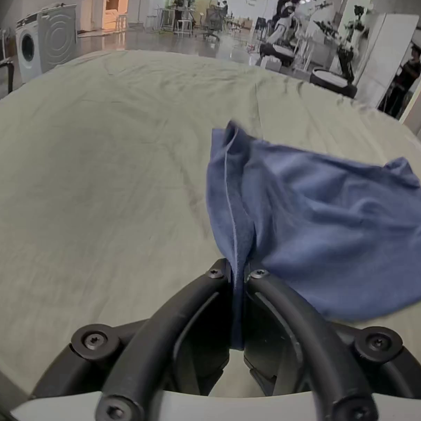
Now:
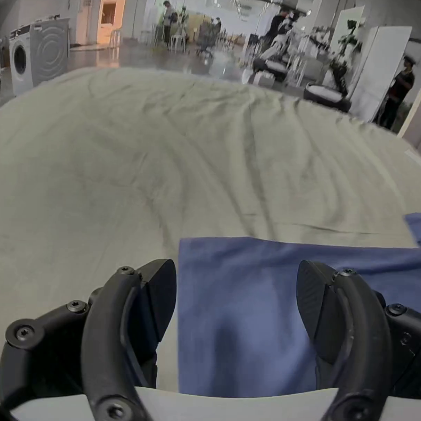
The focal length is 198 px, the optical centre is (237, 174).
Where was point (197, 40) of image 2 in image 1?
[203, 23]
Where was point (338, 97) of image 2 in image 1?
[344, 82]
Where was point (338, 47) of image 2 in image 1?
[345, 33]
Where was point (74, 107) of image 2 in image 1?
[95, 85]
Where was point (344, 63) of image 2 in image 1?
[350, 49]
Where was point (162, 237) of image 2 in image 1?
[183, 179]
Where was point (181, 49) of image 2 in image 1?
[187, 33]
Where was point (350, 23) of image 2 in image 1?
[357, 8]
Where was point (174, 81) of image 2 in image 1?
[186, 63]
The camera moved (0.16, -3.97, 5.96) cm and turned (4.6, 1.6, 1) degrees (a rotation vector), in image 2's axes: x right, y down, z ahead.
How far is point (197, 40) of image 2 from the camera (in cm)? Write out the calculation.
Same point in image 1: (203, 23)
Lens distortion: too large to triangulate
Estimated depth ≈ 417.0 cm
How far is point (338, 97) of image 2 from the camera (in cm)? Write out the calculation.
Same point in image 1: (344, 82)
Lens distortion: too large to triangulate
Estimated depth ≈ 247.8 cm
